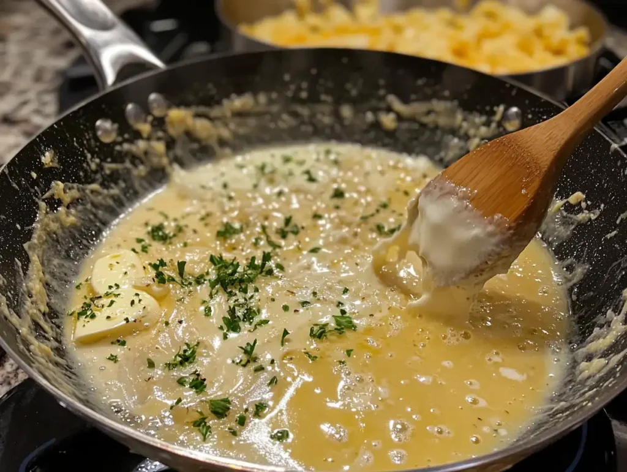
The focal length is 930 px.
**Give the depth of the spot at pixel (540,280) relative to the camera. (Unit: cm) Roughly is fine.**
43 cm

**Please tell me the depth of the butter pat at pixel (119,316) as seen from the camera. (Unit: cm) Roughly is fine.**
39 cm

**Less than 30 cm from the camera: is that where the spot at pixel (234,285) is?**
No

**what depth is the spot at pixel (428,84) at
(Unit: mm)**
488 mm

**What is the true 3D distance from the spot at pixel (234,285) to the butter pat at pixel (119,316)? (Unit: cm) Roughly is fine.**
5 cm

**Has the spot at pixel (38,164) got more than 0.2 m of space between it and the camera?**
Yes

